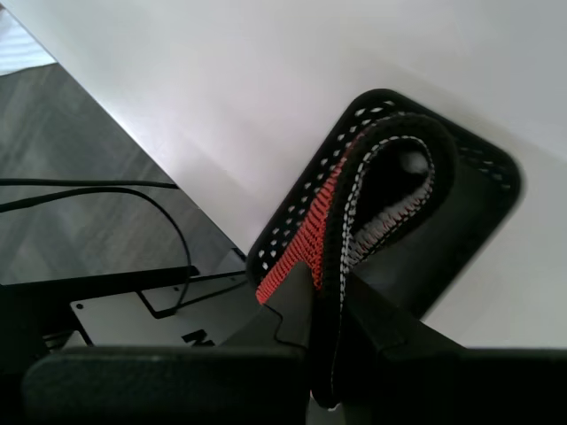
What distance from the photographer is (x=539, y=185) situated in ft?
0.865

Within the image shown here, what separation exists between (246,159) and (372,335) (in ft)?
1.067

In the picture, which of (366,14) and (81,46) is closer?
(366,14)

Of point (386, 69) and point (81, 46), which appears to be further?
point (81, 46)

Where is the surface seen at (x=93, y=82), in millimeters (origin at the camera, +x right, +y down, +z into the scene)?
(-272, -183, 472)

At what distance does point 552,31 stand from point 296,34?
0.219m

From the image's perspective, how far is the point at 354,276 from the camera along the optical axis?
91 millimetres

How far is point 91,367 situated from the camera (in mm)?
34

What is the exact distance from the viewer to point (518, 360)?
34mm

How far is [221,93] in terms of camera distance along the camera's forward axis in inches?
15.24

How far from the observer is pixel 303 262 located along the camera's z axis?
0.104 m

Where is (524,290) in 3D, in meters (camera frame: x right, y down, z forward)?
(0.184, 0.060, 0.267)

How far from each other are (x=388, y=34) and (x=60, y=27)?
0.476 meters

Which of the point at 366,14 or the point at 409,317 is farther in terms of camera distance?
the point at 366,14

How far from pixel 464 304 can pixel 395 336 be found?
260 millimetres

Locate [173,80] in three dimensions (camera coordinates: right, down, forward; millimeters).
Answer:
(-142, -164, 417)

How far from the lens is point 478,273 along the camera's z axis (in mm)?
279

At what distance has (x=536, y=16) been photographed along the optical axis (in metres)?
0.266

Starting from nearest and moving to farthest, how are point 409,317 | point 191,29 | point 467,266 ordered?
point 409,317 → point 467,266 → point 191,29

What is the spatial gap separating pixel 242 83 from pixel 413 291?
0.275 metres

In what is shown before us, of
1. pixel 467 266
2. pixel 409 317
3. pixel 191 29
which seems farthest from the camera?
pixel 191 29

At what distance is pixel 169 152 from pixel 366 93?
243 millimetres

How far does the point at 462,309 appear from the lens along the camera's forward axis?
0.930 feet
